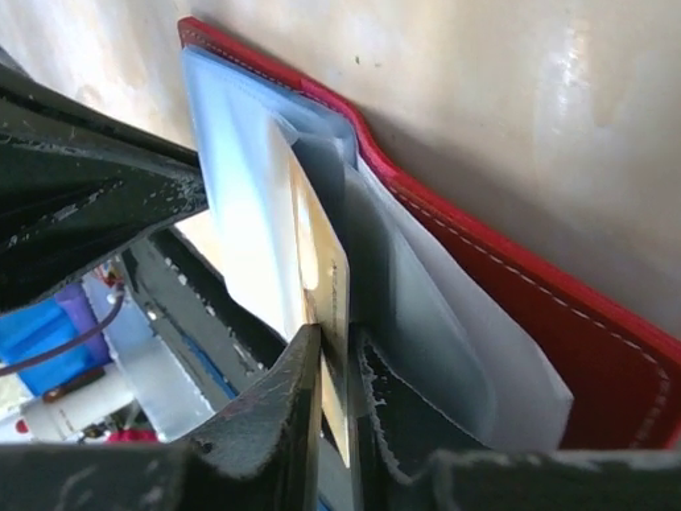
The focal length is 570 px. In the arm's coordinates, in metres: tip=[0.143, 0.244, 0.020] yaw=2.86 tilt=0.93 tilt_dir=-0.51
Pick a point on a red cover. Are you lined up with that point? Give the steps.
Red cover: pixel (636, 376)
Spot straight below the gripper: (370, 314)
Error right in the image ≈ 0.066 m
Error up in the image ≈ 0.041 m (as if seen from straight overhead; perspective puts the point's pixel below the landing spot)
Image right, in the arm's axes = (cos(yaw), sin(yaw)) = (cos(2.86), sin(2.86)) = (-0.961, 0.278)
Image up, in the arm's axes = (-sin(yaw), cos(yaw)) = (-0.278, -0.961)
Move = error right · image right + error up · image up = 0.066 · (-0.961, 0.278) + 0.041 · (-0.278, -0.961) = (-0.075, -0.021) m
Target = tip + move = (0.143, 0.244) + (-0.075, -0.021) = (0.068, 0.223) m
Length of the move = √((-0.075)² + (-0.021)²) = 0.078 m
Lined up (within 0.02 m)? 0.078 ≥ 0.02, so no
